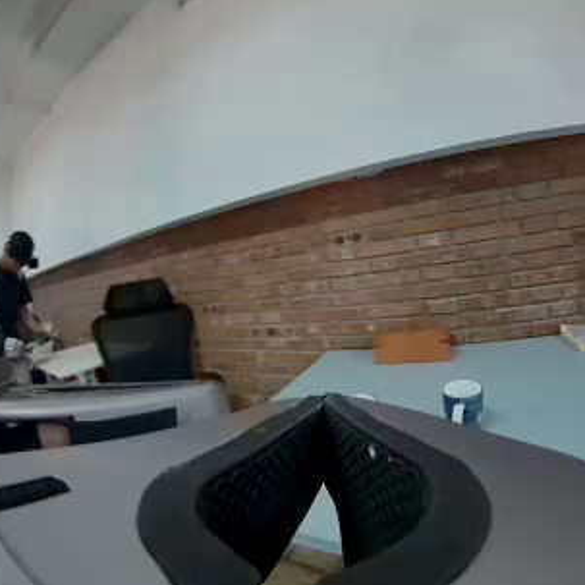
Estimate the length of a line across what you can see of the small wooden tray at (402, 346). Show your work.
Physical span ≈ 23.7 cm
Edges: (373, 348), (448, 344)
Apparent span = √((448 - 373)² + (348 - 344)²) = 75 px
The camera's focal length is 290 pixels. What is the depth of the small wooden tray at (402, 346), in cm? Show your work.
Distance = focal length · physical span / apparent span = 290 · 23.7 / 75 = 91.6 cm
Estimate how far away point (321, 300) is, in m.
1.17
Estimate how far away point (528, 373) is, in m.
0.63
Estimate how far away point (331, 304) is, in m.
1.15
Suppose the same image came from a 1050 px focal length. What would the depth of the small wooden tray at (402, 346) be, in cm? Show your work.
Distance = focal length · physical span / apparent span = 1050 · 23.7 / 75 = 331.8 cm
